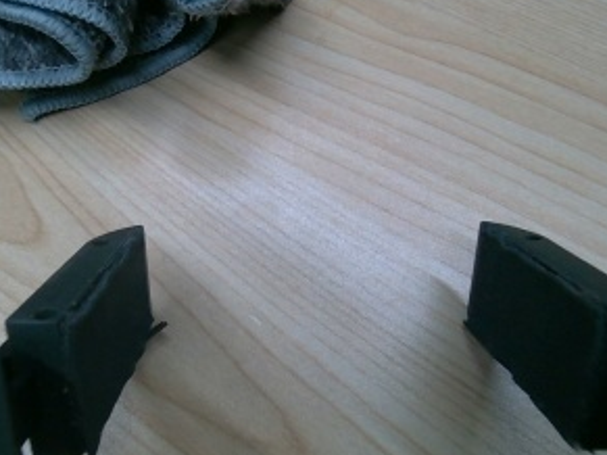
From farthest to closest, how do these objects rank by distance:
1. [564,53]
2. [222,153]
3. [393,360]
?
[564,53] → [222,153] → [393,360]

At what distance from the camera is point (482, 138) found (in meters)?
0.13

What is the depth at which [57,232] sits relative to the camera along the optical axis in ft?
0.36

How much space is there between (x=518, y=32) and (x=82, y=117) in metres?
0.14

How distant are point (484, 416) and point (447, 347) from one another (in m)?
0.02

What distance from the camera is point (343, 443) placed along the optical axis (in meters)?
0.10

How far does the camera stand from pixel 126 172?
4.85 inches

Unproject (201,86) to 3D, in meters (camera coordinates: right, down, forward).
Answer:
(-0.032, -0.044, 0.140)

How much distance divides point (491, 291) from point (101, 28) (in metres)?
0.11

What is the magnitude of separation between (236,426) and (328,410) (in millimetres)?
20

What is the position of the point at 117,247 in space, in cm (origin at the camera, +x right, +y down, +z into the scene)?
(-3.3, 0.4, 8.0)

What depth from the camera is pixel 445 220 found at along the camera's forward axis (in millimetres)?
122

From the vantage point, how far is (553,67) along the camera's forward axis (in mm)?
149

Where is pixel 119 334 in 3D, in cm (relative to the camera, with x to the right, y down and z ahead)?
(-3.1, 1.8, 7.4)

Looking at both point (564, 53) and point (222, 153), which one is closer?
point (222, 153)

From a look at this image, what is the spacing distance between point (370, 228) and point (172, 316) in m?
0.05

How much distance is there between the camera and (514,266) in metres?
0.08

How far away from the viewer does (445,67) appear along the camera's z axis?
0.486 feet

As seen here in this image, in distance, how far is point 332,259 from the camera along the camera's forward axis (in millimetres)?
115

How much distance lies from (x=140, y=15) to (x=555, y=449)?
154mm

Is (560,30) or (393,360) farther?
(560,30)

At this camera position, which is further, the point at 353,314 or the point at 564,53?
the point at 564,53

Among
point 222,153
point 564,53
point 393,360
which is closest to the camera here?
point 393,360
